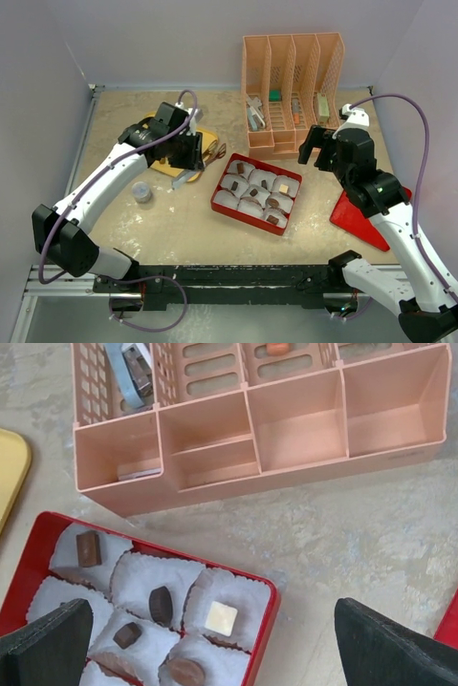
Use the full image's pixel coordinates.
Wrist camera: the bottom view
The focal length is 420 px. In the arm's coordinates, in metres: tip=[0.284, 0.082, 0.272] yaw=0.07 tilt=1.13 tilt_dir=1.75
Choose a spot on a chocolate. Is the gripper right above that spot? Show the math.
Chocolate: at (161, 605)
Going straight down, the gripper lands at: (277, 637)
Offset right in the image ≈ -0.110 m
Offset up in the image ≈ 0.031 m
Image right, in the arm's axes = (cos(yaw), sin(yaw)) = (cos(0.07), sin(0.07)) = (0.998, 0.070)
Image up, in the arm's axes = (-sin(yaw), cos(yaw)) = (-0.070, 0.998)
Move = offset right × image right + offset up × image up = -0.110 × (0.998, 0.070) + 0.031 × (-0.070, 0.998) = (-0.112, 0.023) m
New position = tip + move = (0.284, 0.082) + (-0.112, 0.023) = (0.172, 0.105) m
Length of the move = √((-0.112)² + 0.023²) = 0.114 m
Lined up (within 0.02 m)? 0.114 ≥ 0.02, so no
